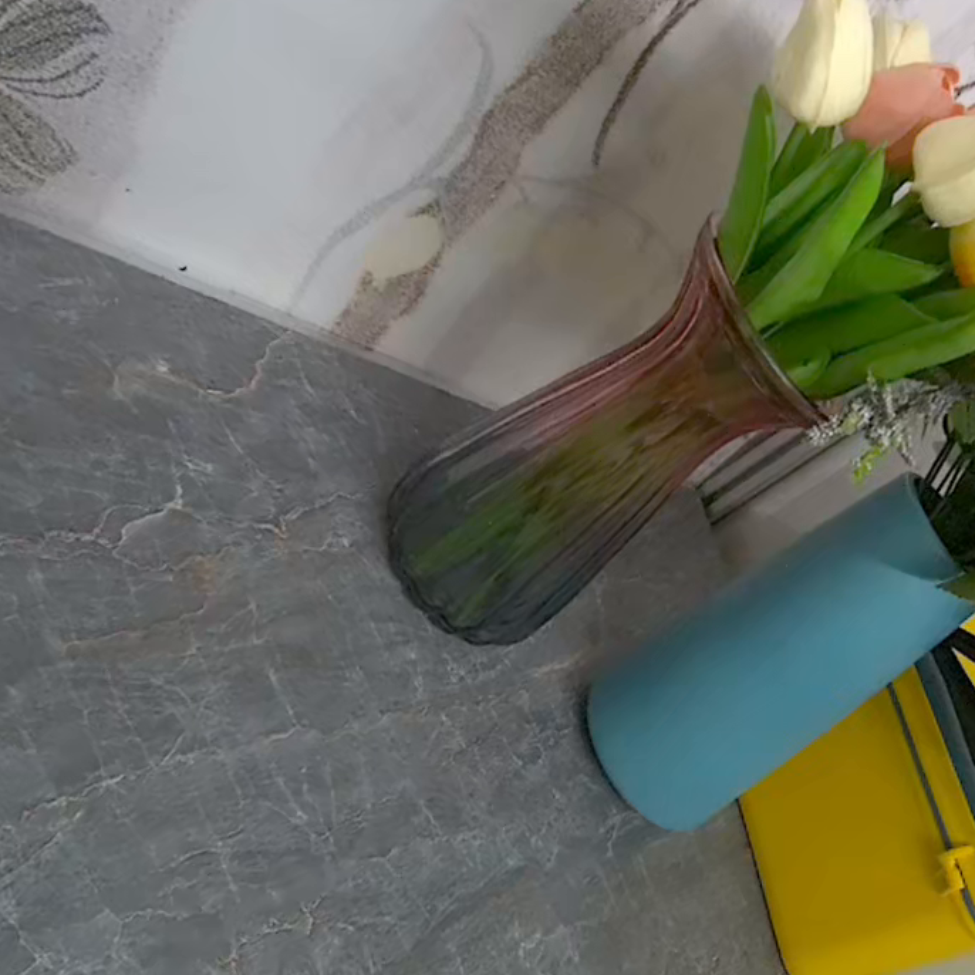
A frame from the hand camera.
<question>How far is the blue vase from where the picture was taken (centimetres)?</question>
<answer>44.8 cm</answer>
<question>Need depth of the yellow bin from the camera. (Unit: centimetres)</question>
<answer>53.9 cm</answer>
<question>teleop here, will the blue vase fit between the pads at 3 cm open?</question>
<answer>no</answer>
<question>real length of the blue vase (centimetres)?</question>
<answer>20.5 cm</answer>
